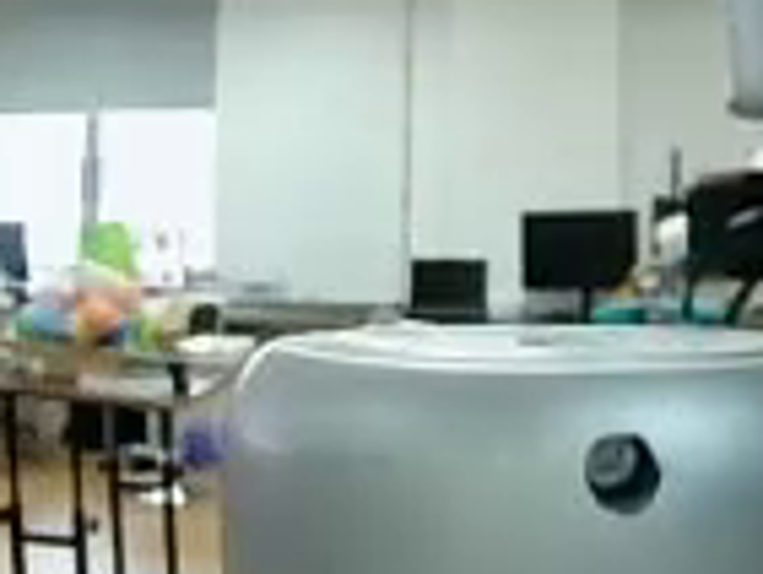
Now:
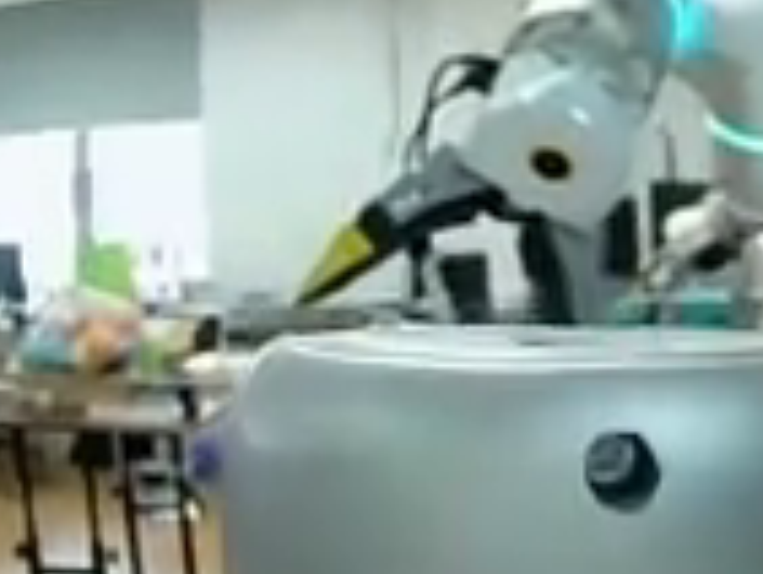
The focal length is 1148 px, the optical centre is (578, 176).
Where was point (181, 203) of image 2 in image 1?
[189, 192]
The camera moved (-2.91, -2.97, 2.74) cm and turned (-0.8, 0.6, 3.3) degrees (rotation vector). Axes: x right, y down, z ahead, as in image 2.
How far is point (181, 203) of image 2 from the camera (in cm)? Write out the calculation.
Same point in image 1: (189, 192)
Lens distortion: too large to triangulate
Depth ≈ 498.2 cm
